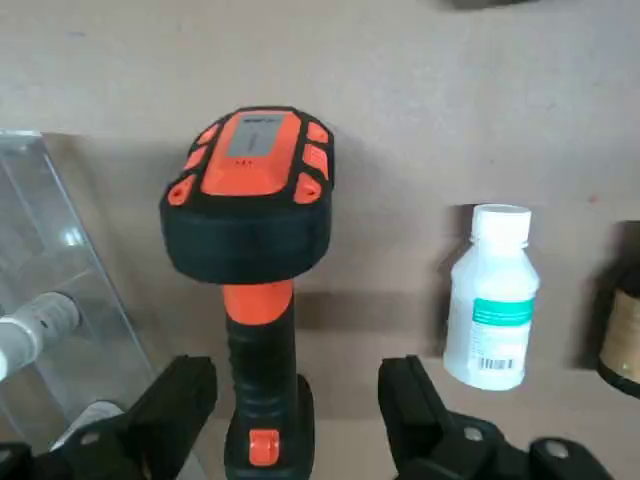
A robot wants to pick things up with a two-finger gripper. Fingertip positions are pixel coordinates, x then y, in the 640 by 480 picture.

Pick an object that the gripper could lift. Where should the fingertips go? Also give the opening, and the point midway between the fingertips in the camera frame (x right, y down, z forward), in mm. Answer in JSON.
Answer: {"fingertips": [[425, 317], [538, 261]], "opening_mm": 73, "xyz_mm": [94, 27, 230]}

